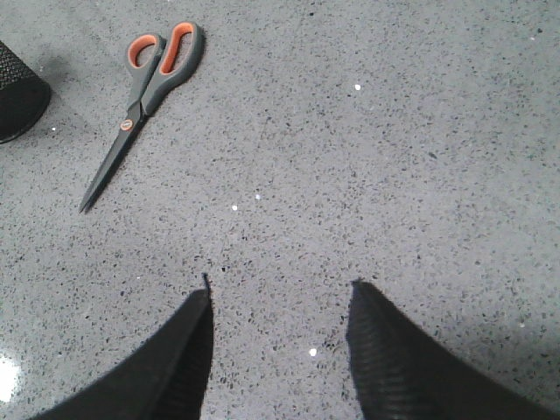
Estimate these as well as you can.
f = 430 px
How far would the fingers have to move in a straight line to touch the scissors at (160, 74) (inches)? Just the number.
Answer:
12.4
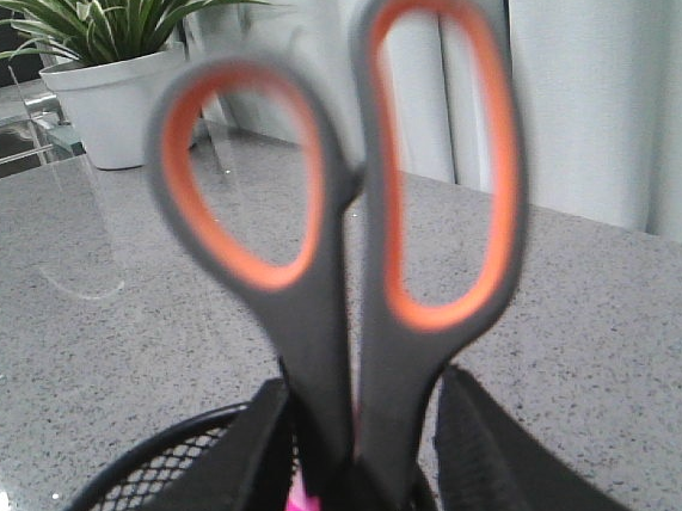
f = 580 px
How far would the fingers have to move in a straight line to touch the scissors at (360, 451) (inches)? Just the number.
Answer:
0.6
